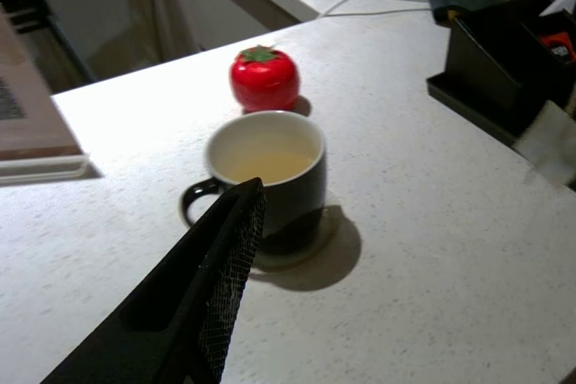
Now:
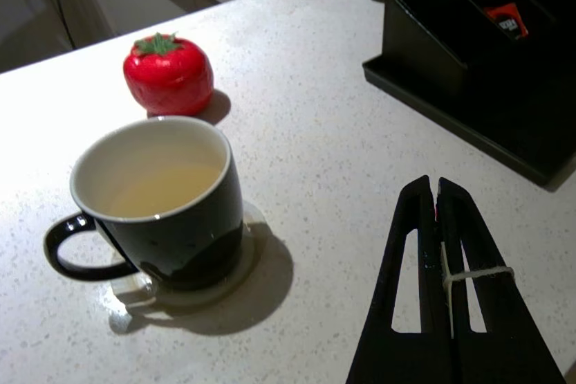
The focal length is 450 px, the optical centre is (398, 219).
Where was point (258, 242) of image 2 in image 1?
[333, 221]
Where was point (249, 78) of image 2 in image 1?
[327, 87]
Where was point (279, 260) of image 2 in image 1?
[349, 237]
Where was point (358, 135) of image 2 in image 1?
[420, 141]
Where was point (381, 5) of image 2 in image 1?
[445, 29]
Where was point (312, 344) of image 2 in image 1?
[376, 305]
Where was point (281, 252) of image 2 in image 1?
[351, 230]
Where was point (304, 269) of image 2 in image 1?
[370, 246]
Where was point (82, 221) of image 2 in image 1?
[212, 185]
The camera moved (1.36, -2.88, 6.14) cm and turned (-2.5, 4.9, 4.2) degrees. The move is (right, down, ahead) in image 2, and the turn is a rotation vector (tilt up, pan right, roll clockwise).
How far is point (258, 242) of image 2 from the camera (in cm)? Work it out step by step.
Match in image 1: (333, 221)
Lens distortion: small
Without the rotation = (333, 221) rotated by (2.5, -4.9, -4.2) degrees = (293, 207)
Shift in x = 293 - 258 = 35 px
Pixels from centre = 293 - 398 = -105 px
Depth = (focal length * move right - pixels from centre * move ahead) / shift = (450 * 1.36 - (-105) * 6.14) / 35 = (612 - (-644.7)) / 35 = 1256.7 / 35 = 35.9 cm
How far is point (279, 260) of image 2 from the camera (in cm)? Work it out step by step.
Match in image 1: (349, 237)
Lens distortion: small
Without the rotation = (349, 237) rotated by (2.5, -4.9, -4.2) degrees = (310, 222)
Shift in y = 222 - 260 = -38 px
Pixels from centre = 222 - 219 = 3 px
Depth = (focal length * move down - pixels from centre * move ahead) / shift = (450 * (-2.88) - 3 * 6.14) / (-38) = (-1296 - 18.42) / (-38) = -1314.42 / (-38) = 34.6 cm
